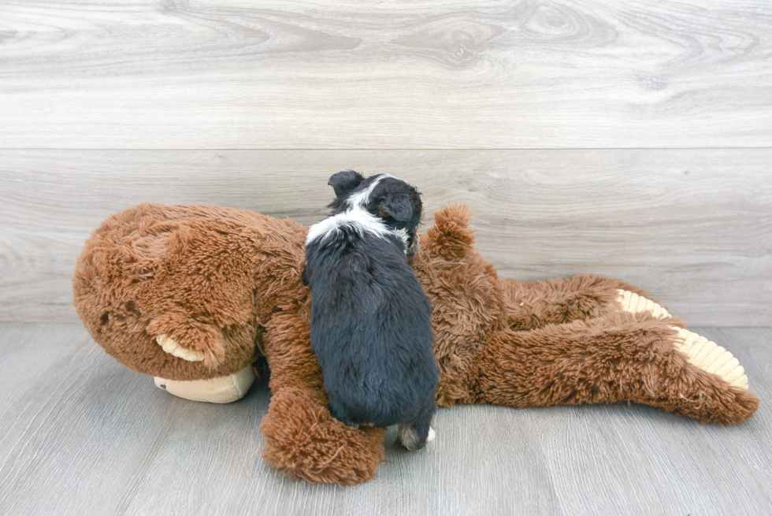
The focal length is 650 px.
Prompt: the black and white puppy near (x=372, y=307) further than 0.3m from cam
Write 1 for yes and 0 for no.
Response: 1

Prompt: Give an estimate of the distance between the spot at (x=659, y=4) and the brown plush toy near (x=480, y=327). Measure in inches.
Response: 15.9in

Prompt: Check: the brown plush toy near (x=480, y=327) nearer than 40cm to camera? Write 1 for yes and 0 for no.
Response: 0

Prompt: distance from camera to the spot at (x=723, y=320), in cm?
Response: 83.5cm

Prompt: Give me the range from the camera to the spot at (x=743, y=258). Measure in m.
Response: 0.798m

